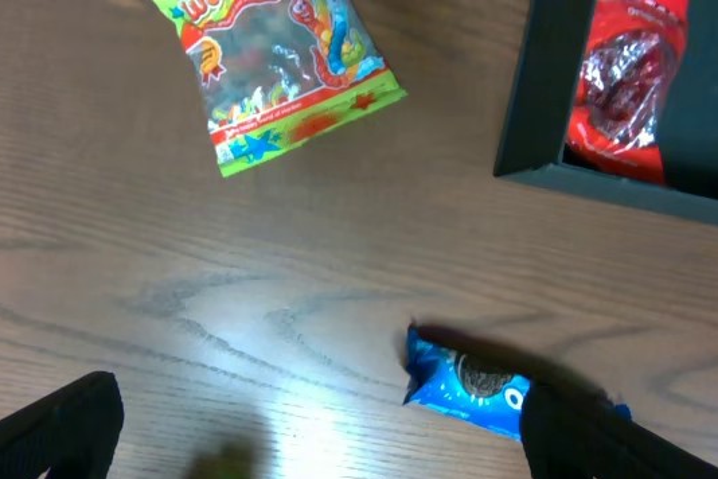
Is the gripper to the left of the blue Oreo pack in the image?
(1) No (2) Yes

2

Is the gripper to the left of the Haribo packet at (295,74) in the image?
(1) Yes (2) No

2

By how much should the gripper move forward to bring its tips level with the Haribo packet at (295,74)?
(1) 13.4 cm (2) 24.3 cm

2

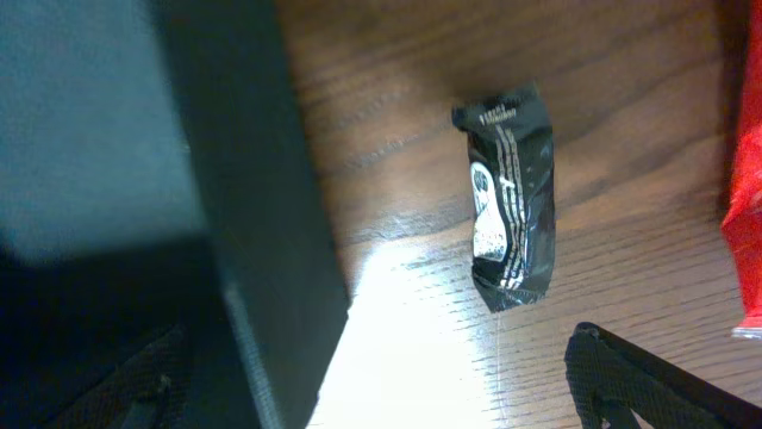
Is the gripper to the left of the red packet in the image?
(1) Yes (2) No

1

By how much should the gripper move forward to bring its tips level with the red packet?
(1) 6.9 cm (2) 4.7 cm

2

